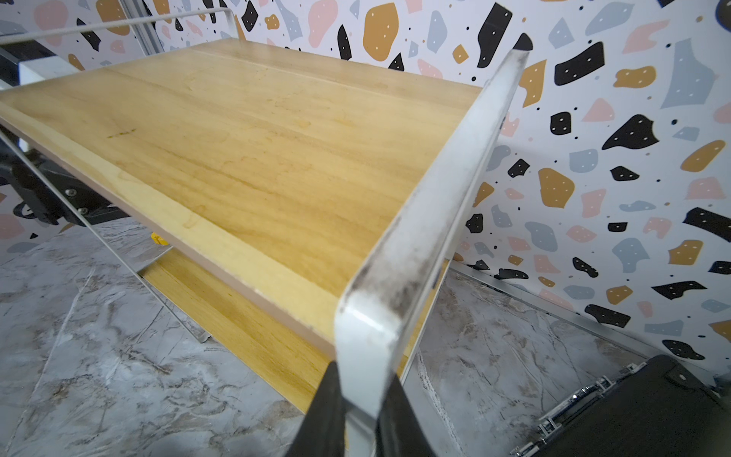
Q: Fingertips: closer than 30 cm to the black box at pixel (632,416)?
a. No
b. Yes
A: a
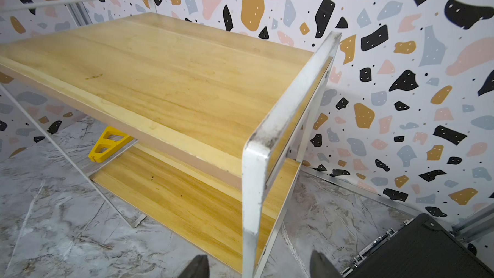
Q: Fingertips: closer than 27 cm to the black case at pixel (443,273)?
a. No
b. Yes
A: a
